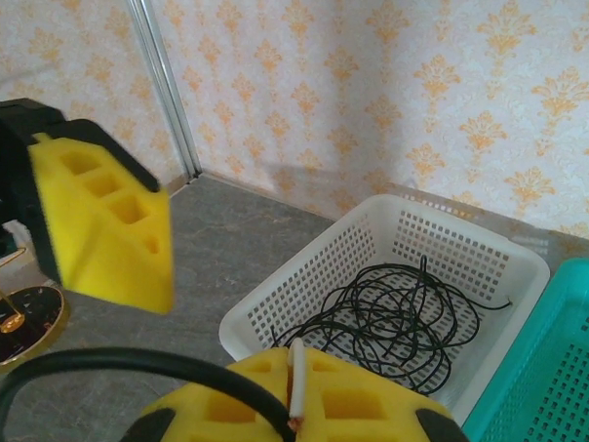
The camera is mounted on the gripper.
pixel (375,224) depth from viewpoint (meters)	0.610
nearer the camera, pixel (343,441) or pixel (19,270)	pixel (343,441)
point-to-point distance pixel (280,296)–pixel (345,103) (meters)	0.316
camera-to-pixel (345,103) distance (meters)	0.601
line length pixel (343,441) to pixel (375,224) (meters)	0.566
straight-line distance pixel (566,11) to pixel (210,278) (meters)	0.585
